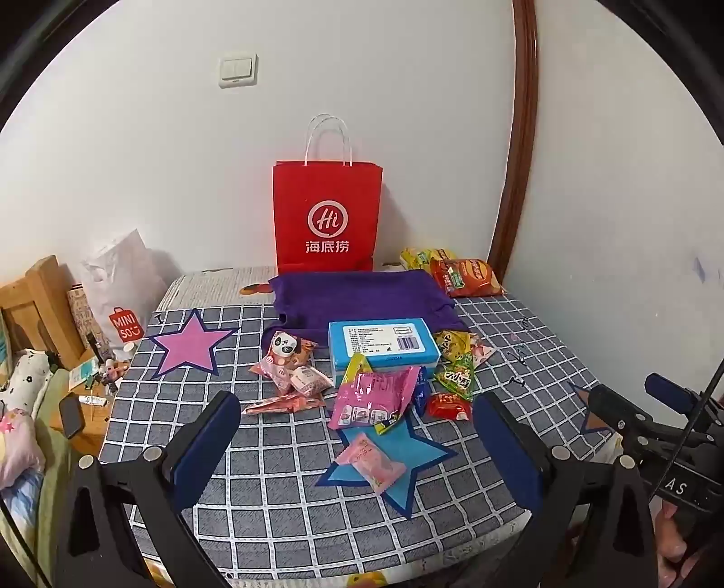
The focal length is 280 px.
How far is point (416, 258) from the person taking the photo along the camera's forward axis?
0.691 metres

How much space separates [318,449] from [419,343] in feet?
0.690

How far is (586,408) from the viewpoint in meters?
0.353

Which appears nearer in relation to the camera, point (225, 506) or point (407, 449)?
point (225, 506)

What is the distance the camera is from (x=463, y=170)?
68.5 cm

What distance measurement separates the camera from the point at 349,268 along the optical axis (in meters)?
0.644

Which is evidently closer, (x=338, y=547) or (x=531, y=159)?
(x=338, y=547)

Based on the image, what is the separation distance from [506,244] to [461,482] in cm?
78.2

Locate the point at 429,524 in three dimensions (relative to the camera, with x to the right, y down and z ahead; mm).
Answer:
(78, 229, 230)

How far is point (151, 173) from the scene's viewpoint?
47.5 cm

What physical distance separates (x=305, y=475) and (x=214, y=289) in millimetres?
484

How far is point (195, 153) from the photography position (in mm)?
490

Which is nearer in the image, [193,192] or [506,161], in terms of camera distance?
[193,192]

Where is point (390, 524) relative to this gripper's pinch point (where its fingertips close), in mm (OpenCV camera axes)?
(35, 189, 101)

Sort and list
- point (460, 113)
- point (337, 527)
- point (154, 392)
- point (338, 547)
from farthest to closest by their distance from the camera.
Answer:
point (460, 113), point (154, 392), point (337, 527), point (338, 547)

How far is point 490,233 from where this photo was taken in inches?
32.69

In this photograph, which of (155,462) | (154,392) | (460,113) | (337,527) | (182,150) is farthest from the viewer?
(460,113)

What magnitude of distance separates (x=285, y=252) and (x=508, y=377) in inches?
20.47

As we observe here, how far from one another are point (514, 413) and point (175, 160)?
2.827 ft

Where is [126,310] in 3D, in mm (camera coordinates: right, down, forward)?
(-557, -9, 499)

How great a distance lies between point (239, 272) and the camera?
0.665 m

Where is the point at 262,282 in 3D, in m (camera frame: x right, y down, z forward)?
(-0.229, -0.076, 0.637)

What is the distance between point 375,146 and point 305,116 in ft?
0.620

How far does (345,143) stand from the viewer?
1.896ft

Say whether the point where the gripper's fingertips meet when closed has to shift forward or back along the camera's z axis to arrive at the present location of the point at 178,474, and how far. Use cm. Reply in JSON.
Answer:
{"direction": "back", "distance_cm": 7.4}

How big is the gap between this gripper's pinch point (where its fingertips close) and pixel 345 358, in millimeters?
244

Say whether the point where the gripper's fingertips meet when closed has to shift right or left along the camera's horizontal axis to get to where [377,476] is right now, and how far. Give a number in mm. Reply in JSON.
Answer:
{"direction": "right", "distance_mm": 23}
